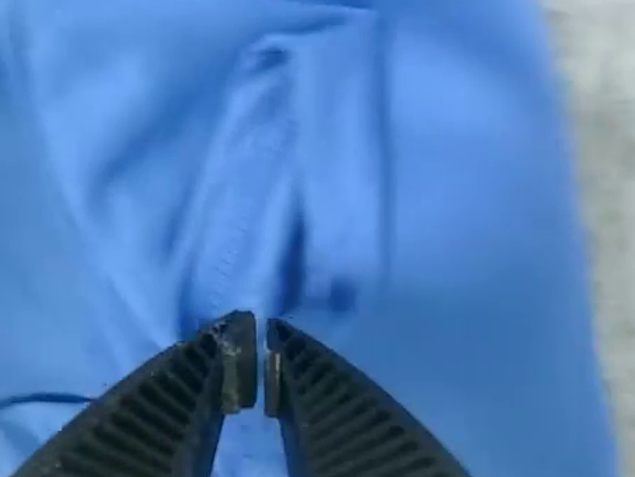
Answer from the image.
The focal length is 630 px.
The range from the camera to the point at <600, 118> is 0.169m.
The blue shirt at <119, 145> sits 0.141m from the camera.
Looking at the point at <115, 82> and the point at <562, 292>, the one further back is the point at <562, 292>.
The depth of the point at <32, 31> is 0.135m.
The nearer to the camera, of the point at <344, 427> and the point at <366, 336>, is the point at <344, 427>.
